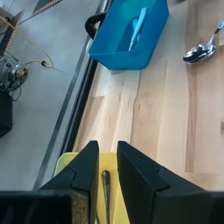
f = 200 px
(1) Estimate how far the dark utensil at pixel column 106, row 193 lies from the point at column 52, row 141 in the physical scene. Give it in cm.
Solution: I get 152.1 cm.
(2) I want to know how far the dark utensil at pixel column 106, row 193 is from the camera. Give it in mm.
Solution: About 338 mm from the camera.
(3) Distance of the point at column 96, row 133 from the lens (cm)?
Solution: About 41.7 cm.
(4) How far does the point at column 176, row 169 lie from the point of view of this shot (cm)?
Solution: It's roughly 30.6 cm from the lens.
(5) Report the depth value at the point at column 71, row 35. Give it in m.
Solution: Close to 2.484 m.
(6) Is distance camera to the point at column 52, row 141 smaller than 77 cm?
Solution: no
